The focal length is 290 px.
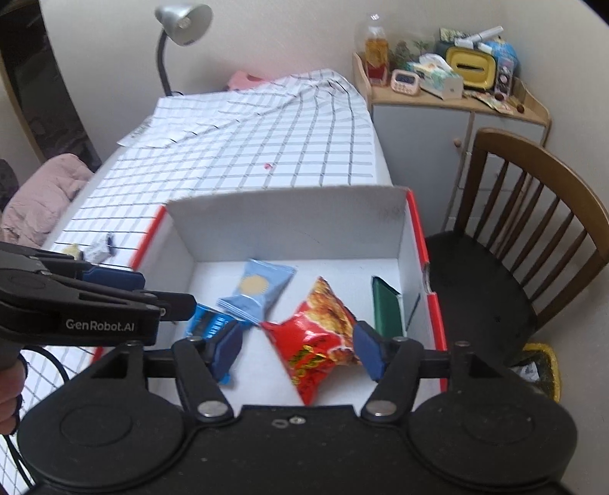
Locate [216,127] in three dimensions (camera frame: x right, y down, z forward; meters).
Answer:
(-0.233, -0.323, 0.696)

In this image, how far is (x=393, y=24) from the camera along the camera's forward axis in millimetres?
684

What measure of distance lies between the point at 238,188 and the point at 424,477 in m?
0.50

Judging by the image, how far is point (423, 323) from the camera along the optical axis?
20.5 centimetres

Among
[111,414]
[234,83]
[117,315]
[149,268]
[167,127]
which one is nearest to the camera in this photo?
[111,414]

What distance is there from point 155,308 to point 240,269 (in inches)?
9.27

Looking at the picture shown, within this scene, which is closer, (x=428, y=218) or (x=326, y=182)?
(x=326, y=182)

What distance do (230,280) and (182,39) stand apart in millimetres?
703

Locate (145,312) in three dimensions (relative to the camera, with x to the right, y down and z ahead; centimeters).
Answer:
(-7.7, 3.1, 12.1)

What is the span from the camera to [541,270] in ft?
1.95

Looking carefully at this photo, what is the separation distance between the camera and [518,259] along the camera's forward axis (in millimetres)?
619

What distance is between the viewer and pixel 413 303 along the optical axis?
245 millimetres

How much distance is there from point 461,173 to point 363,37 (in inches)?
20.20

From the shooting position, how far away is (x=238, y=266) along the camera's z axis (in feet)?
1.21

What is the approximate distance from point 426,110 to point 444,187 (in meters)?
0.28

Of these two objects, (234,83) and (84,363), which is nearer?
(84,363)

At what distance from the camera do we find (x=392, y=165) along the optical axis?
77.6 centimetres

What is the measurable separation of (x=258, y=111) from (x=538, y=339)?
109.3 centimetres

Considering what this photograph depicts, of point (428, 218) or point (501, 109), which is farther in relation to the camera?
point (428, 218)

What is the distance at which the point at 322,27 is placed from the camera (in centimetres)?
75.9

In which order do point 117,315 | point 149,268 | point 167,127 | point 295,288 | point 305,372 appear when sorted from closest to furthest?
point 117,315, point 305,372, point 149,268, point 295,288, point 167,127

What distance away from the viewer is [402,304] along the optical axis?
0.979ft

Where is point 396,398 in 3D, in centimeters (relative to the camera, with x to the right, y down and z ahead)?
(2.2, 3.6, 5.9)
